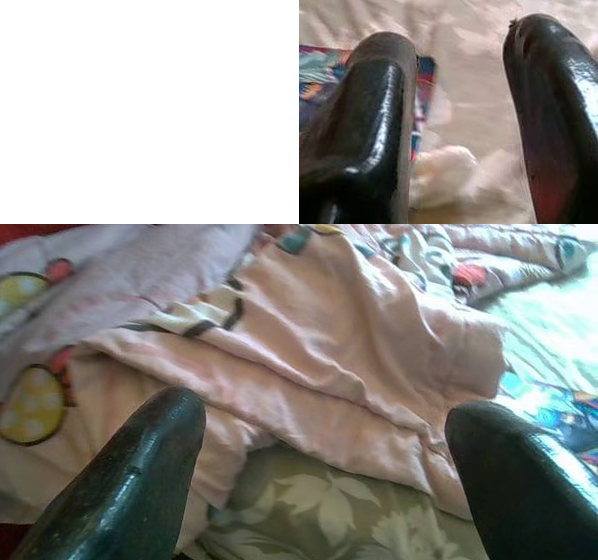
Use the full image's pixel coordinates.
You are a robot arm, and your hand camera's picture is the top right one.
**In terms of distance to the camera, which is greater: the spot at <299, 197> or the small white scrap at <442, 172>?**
small white scrap at <442, 172>

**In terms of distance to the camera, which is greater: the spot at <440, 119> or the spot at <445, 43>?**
spot at <445, 43>

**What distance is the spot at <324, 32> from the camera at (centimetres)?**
40.8

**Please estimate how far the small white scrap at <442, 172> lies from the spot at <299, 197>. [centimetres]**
24.0

